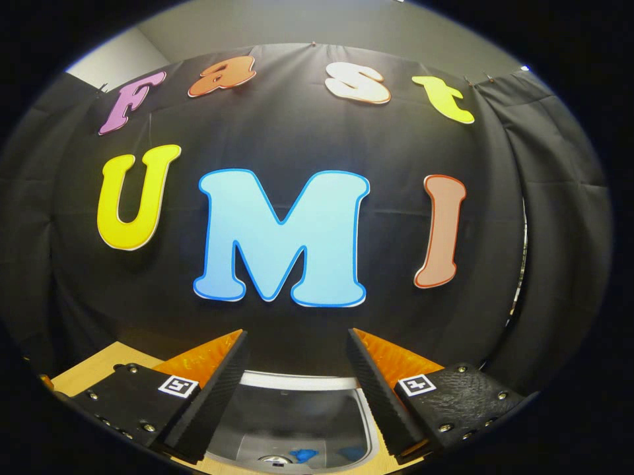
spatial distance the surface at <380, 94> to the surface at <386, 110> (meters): 0.072
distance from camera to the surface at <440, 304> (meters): 0.451
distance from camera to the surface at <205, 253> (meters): 0.377
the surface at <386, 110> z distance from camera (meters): 0.416
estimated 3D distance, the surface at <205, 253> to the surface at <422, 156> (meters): 0.537
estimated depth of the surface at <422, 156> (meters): 0.416
